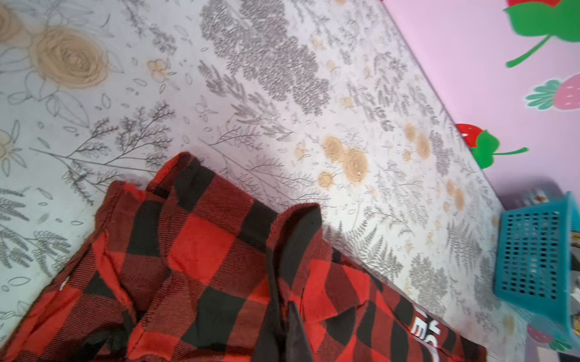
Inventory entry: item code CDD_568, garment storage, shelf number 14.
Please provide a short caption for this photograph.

Crumpled fabric on a floral surface

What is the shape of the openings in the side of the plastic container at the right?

The openings are small and roughly rectangular, arranged in a grid.

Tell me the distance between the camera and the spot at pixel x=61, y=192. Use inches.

5.1

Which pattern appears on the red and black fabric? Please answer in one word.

Checkered

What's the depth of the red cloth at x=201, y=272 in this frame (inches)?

5.9

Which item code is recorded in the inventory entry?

CDD_568

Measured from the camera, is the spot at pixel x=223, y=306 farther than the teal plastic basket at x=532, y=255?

No

